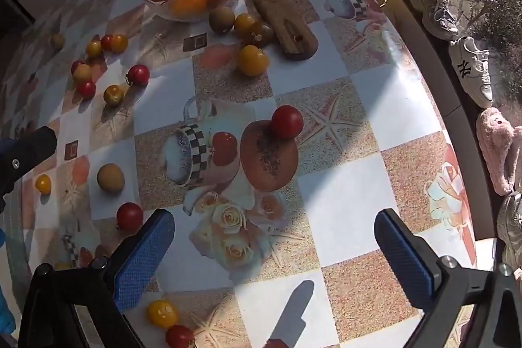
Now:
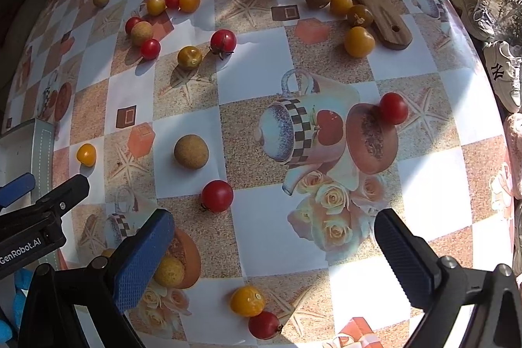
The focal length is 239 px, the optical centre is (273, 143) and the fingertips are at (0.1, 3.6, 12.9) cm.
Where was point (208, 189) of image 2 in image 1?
[121, 210]
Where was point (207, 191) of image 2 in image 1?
[120, 212]
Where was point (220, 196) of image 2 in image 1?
[130, 217]
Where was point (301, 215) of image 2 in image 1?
[200, 234]
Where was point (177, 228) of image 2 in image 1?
[107, 246]
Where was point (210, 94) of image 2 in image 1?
[128, 126]
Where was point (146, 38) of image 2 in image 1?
[84, 80]
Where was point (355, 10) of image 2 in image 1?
[253, 28]
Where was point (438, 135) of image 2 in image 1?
[349, 143]
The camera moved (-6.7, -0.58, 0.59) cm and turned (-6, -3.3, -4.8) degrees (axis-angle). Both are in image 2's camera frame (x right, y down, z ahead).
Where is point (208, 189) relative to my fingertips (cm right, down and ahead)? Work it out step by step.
In image 1: (121, 210)
Lens distortion: too large to triangulate
Estimated depth ≈ 15.3 cm
Right of the camera = (x - centre x) * depth / focal length = (208 - 273) * 15.3 / 239 = -4.2 cm
Down from the camera = (y - centre y) * depth / focal length = (189 - 143) * 15.3 / 239 = 2.9 cm
From the fingertips = (right, down, depth) - fingertips = (-4.2, 2.9, 15.3) - (0.1, 3.6, 12.9) = (-4.3, -0.7, 2.4) cm
Is that point where the fingertips would close? no
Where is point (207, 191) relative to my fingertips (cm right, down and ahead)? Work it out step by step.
In image 1: (120, 212)
Lens distortion: too large to triangulate
Estimated depth ≈ 15.3 cm
Right of the camera ≈ -4.4 cm
Down from the camera ≈ 3.2 cm
From the fingertips = (right, down, depth) - fingertips = (-4.4, 3.2, 15.3) - (0.1, 3.6, 12.9) = (-4.5, -0.4, 2.4) cm
Is that point where the fingertips would close? no
